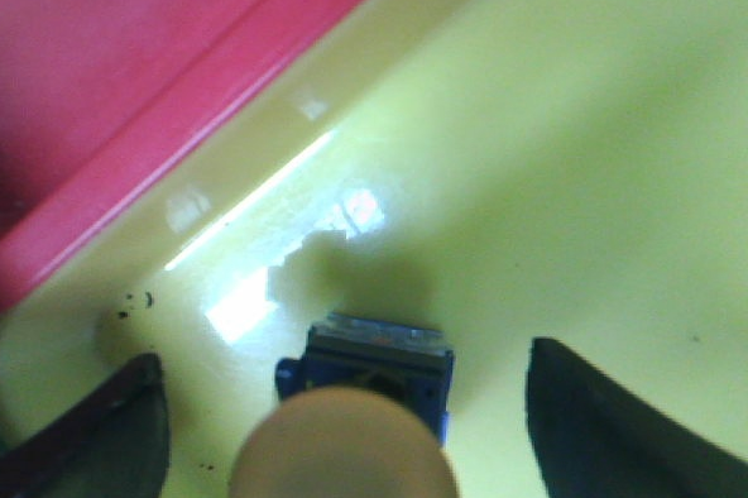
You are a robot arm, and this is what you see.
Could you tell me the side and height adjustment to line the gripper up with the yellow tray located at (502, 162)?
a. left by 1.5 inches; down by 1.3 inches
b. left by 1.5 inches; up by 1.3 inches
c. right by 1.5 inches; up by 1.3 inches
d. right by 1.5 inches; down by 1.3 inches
c

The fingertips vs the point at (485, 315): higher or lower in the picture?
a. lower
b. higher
a

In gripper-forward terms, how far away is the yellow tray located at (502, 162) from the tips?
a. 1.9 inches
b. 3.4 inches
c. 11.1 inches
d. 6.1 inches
a

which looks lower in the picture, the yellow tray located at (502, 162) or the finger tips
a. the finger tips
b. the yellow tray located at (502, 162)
a

